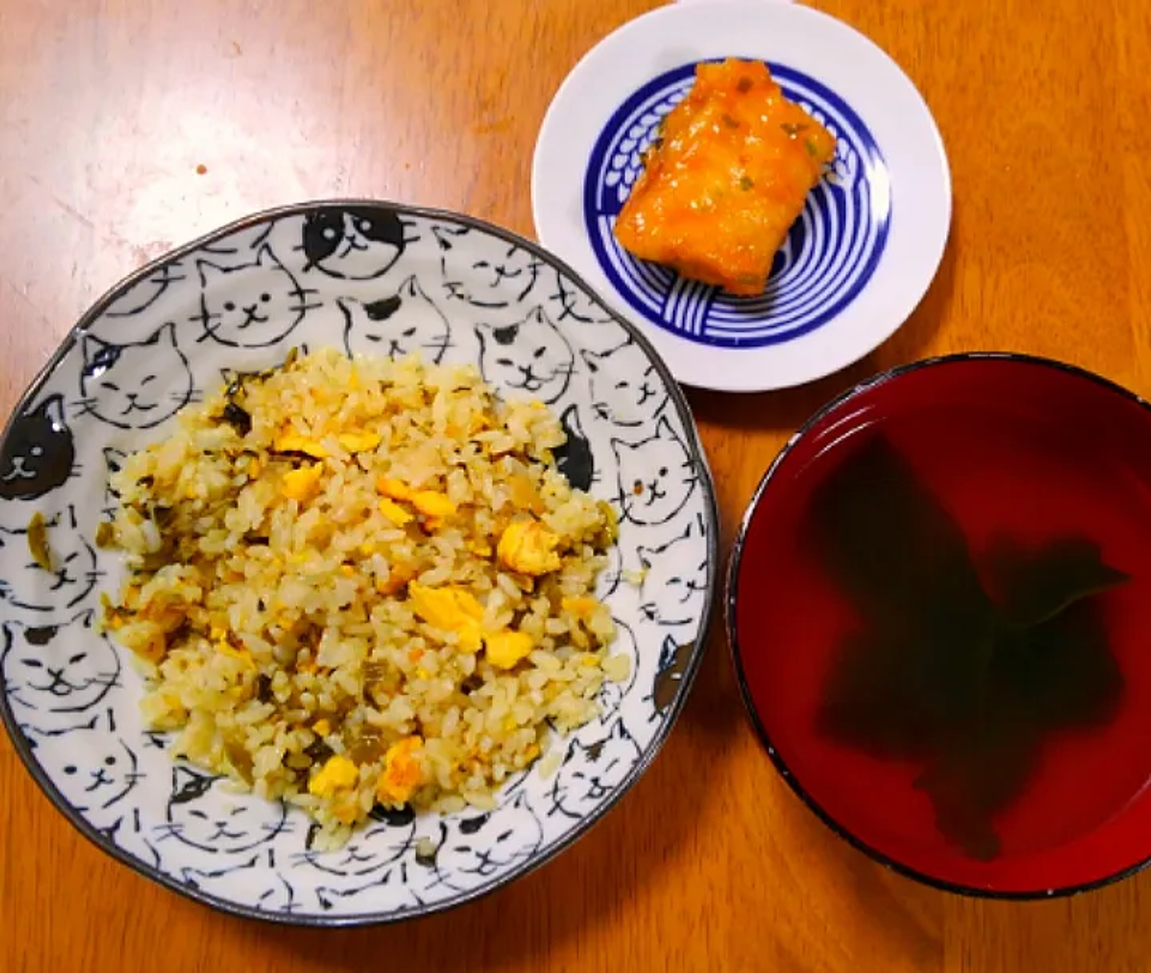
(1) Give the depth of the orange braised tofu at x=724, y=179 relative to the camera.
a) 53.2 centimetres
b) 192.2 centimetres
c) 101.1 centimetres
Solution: a) 53.2 centimetres
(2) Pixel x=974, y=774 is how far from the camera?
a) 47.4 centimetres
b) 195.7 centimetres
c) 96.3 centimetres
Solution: a) 47.4 centimetres
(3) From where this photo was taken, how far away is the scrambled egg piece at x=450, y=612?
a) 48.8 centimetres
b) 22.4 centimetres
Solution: a) 48.8 centimetres
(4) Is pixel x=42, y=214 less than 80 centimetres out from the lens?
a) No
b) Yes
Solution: b) Yes
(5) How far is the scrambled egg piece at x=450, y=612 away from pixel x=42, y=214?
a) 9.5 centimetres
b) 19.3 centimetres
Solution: b) 19.3 centimetres
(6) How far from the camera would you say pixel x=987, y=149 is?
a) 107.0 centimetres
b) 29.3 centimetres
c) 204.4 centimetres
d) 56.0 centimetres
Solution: d) 56.0 centimetres
